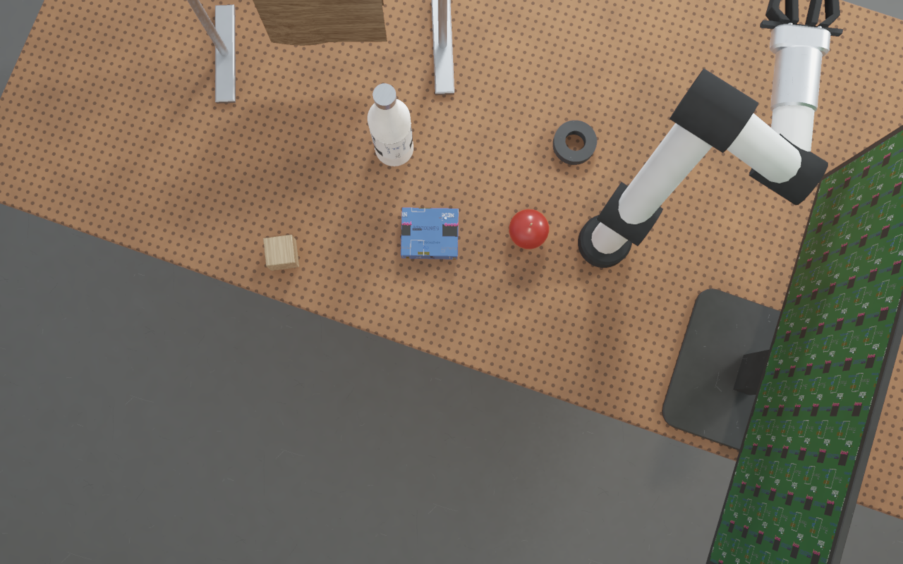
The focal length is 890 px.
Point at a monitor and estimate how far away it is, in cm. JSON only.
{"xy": [802, 371], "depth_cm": 104.9}
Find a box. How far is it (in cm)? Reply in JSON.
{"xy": [429, 233], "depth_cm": 133.4}
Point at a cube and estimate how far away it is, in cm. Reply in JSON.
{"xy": [281, 252], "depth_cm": 131.3}
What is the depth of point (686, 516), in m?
2.042
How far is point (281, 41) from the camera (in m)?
1.328
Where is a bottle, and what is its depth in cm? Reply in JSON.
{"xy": [390, 127], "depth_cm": 121.9}
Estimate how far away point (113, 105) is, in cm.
138.9
